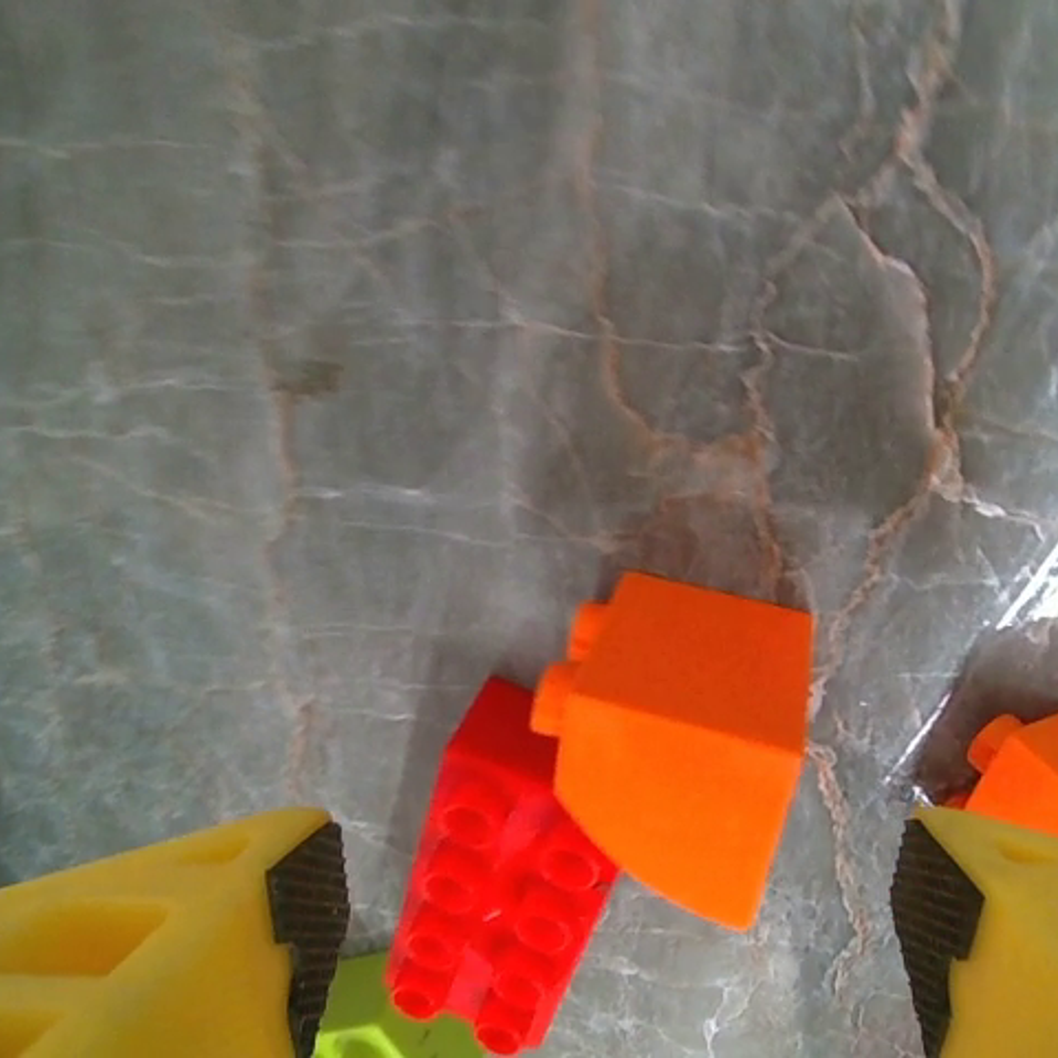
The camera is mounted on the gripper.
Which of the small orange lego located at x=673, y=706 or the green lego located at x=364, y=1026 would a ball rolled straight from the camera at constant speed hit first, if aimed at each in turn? the small orange lego
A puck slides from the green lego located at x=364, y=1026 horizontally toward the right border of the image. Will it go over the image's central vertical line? yes
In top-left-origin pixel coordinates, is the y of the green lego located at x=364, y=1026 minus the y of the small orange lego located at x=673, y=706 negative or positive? positive
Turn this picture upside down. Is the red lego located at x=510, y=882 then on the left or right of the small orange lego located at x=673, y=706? right
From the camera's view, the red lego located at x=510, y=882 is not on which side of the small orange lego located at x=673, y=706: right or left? right
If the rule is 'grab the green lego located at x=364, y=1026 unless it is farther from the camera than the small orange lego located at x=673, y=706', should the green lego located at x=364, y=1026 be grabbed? no
